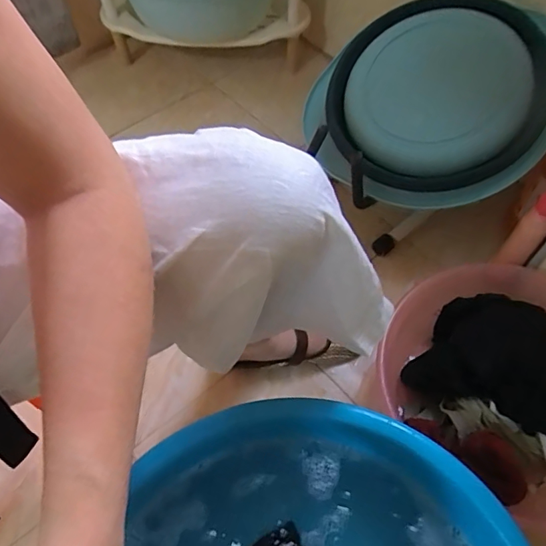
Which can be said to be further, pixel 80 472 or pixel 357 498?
pixel 357 498

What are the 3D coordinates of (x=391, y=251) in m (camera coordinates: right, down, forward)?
(0.215, -0.038, 0.836)

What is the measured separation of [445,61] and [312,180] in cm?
56.7

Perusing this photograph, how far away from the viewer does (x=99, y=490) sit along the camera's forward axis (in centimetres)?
23.0

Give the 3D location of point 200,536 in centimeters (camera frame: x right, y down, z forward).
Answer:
(-8.0, 29.1, 49.7)

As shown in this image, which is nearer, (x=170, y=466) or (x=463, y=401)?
(x=170, y=466)

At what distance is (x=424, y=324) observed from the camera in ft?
2.40

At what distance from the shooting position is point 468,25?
74.0 cm

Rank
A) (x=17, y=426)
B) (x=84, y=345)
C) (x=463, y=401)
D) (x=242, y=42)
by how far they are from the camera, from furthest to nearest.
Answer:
(x=242, y=42) → (x=463, y=401) → (x=17, y=426) → (x=84, y=345)

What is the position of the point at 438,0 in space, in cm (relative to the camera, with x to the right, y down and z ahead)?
(26.7, -43.9, 76.1)

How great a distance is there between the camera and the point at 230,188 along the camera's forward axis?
292 mm

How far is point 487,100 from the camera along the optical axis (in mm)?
701

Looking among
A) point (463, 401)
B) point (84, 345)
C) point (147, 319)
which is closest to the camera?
point (84, 345)

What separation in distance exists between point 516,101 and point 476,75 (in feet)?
0.24

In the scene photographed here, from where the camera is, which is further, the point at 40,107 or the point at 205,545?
the point at 205,545

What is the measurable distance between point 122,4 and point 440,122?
0.74m

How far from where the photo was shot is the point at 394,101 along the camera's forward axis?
0.71 meters

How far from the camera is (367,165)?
71.3cm

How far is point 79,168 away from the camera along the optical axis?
0.24 metres

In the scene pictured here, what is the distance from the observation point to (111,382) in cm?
24.6

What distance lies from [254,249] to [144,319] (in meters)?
0.08

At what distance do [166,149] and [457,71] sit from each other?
0.60m

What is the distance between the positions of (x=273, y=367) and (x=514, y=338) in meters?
0.35
